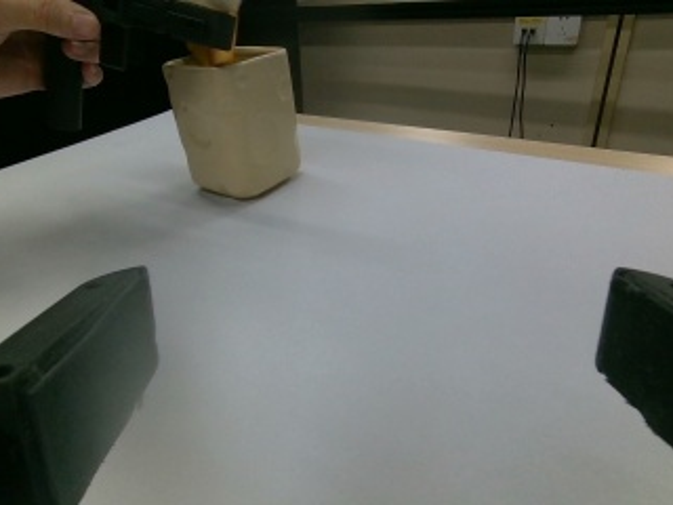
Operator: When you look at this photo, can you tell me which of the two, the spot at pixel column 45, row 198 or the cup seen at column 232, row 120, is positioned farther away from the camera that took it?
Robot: spot at pixel column 45, row 198
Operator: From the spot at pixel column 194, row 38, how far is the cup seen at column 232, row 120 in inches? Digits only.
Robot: 2.4
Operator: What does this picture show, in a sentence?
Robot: It shows a gripper's view across a light table as a hand-held black tool reaches into a cream container.
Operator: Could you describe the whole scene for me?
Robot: A pale tabletop fills most of the view, with a cream-coloured, squarish container standing toward the back left. A hand at the upper left holds a black tool whose end is over the container, and two dark gripper fingers frame the view from the sides. Behind the table is a beige panelled wall with a socket and dark cables.
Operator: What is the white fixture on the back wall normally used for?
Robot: Supplying electrical power
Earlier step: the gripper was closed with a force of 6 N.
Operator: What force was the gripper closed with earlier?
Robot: The gripper was closed with a force of 6 N.
